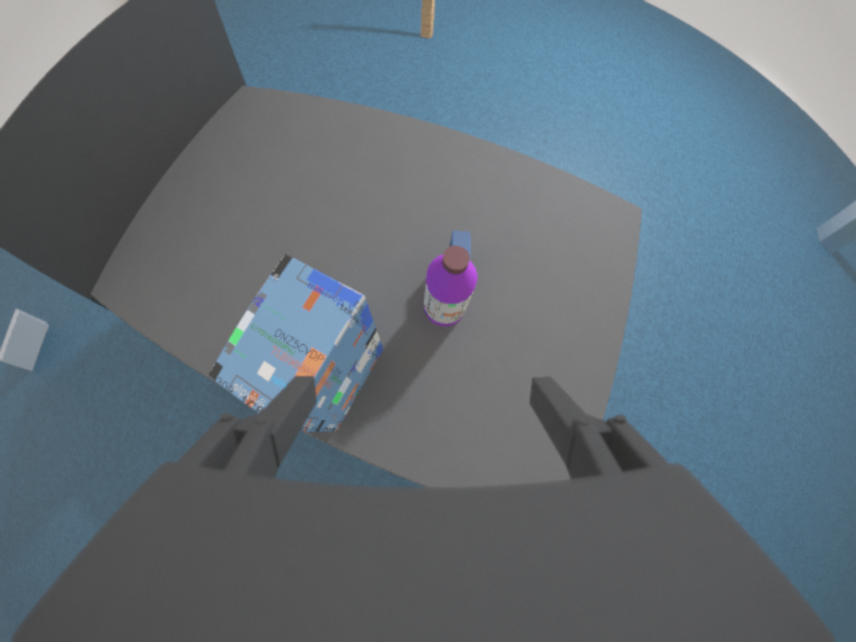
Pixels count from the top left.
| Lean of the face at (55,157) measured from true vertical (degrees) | 0 |
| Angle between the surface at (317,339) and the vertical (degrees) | 90 |
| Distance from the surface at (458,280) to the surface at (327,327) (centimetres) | 16.9 |
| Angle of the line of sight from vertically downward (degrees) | 17 |
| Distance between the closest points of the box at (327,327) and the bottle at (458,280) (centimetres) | 8.1 |
